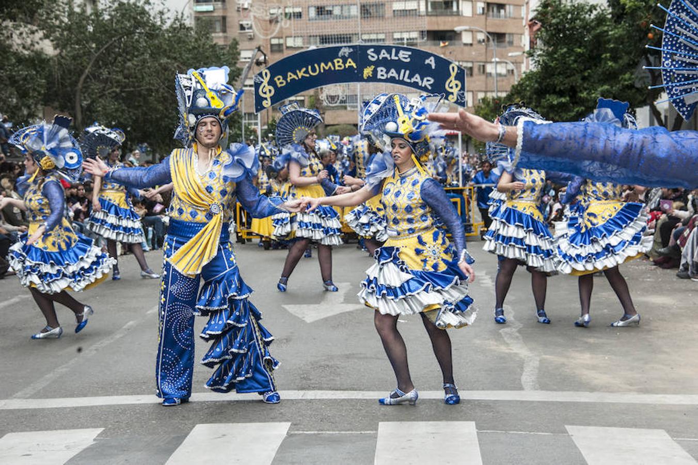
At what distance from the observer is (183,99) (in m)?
6.91

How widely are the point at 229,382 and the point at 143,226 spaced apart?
1557cm

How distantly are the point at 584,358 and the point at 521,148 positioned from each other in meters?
5.61

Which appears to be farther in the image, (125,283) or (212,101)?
(125,283)

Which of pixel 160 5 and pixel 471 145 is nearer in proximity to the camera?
pixel 160 5

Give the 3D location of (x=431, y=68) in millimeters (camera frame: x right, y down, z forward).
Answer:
(1839, -3626, 21047)

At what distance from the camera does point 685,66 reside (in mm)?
3605

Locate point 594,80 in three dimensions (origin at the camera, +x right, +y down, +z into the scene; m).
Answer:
(6.77, -4.19, 26.17)

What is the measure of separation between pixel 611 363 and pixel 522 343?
1.14m

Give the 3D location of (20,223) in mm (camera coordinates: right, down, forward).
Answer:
(-6127, -168, 17688)

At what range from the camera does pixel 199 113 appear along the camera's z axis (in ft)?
22.7

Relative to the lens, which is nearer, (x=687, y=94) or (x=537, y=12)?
(x=687, y=94)

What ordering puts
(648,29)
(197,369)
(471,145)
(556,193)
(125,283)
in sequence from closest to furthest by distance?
(197,369) < (125,283) < (648,29) < (556,193) < (471,145)

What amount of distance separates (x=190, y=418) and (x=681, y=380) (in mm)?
3848

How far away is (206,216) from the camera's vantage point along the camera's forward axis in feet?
22.5

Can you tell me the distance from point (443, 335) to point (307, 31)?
48768 mm

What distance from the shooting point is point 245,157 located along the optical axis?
23.0 ft

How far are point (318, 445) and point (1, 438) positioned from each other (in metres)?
2.10

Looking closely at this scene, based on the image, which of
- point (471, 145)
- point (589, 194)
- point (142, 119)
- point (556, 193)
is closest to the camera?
point (589, 194)

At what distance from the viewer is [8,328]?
11.0m

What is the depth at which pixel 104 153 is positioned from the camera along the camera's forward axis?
13.5 metres

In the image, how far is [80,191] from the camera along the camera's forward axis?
19.8 meters

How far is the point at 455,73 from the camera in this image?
21.1m
